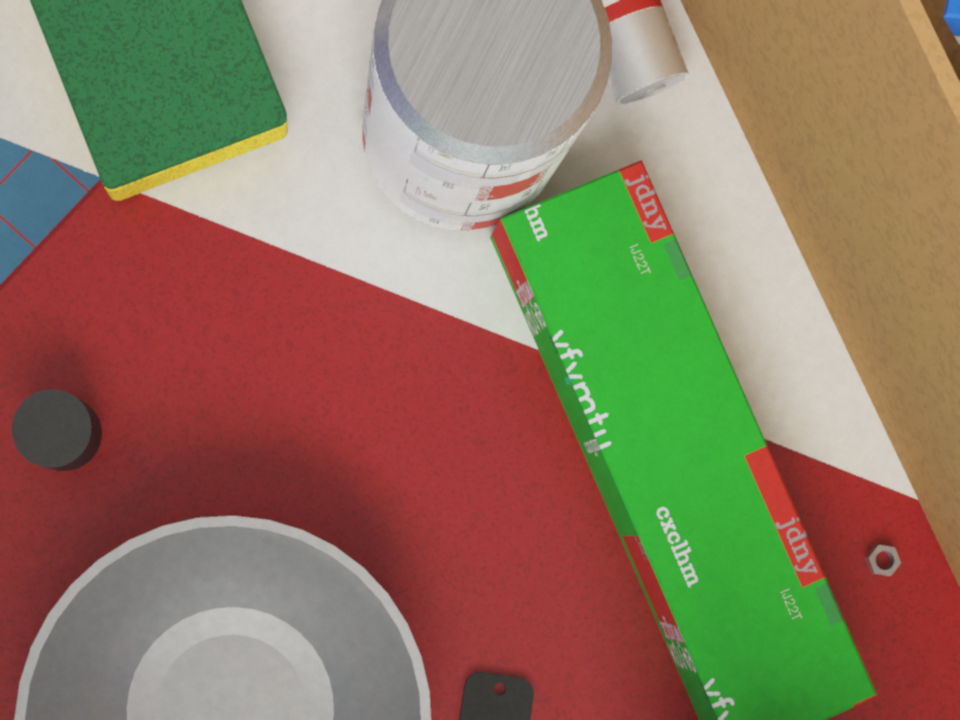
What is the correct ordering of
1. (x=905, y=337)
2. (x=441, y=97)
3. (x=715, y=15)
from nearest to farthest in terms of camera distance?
(x=441, y=97) < (x=905, y=337) < (x=715, y=15)

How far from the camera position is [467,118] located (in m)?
0.517

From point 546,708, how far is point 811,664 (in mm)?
90

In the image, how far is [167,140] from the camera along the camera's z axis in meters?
0.605

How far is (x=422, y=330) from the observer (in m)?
0.635

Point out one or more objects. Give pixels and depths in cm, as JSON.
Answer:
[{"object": "can", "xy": [479, 101], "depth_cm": 51.8}, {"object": "box", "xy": [679, 454], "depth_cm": 59.8}]

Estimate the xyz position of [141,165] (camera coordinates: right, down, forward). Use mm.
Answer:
(-107, -61, 603)

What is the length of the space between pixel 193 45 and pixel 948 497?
0.923 feet

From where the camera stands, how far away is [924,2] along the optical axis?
2.153 feet

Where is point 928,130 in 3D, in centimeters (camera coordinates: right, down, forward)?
(11.7, -6.0, 49.9)

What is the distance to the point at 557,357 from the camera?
23.80 inches

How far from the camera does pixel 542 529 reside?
0.633 meters

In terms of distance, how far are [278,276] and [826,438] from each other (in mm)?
191

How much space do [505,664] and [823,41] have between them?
0.745 feet

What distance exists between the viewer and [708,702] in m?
0.597

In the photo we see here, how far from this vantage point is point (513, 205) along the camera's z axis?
604mm

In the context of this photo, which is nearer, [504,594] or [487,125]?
[487,125]

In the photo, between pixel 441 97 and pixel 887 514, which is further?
pixel 887 514
